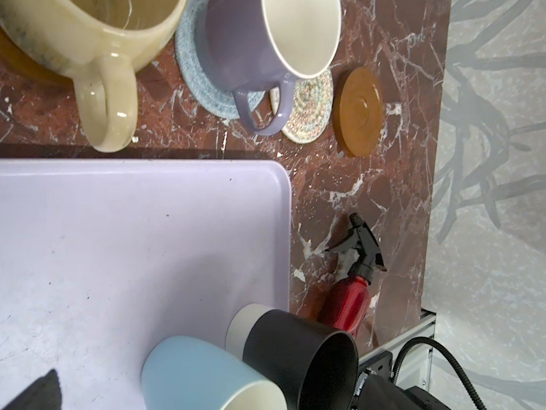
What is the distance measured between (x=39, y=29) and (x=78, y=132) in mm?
91

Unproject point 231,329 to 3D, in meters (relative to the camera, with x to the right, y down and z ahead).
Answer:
(-0.044, 0.121, 0.321)

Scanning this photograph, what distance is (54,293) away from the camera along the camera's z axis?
19.8 cm

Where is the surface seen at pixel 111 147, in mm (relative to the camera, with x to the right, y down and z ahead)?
(-90, -30, 162)

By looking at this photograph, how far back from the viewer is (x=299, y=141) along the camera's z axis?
38.0 cm

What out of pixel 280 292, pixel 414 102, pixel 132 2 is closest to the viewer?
pixel 132 2

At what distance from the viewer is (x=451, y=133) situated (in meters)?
0.75

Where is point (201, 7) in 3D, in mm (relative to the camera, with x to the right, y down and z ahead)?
(-64, -160, 270)

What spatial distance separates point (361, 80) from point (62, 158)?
386 mm

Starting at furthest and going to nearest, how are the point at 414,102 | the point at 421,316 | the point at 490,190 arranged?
the point at 421,316, the point at 490,190, the point at 414,102

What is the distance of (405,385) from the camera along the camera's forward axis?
0.69 metres

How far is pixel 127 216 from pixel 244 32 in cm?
15.4

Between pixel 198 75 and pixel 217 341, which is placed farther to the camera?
pixel 217 341

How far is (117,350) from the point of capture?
9.28 inches

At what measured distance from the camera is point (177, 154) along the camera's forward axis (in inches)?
10.63

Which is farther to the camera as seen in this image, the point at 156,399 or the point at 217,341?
the point at 217,341

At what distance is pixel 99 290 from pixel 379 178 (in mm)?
445

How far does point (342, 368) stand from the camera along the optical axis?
315mm

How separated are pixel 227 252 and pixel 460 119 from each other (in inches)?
24.97

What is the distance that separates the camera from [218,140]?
302 mm

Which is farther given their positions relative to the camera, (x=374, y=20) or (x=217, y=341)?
(x=374, y=20)

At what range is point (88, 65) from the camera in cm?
14.5

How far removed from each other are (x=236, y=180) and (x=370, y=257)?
0.818 feet
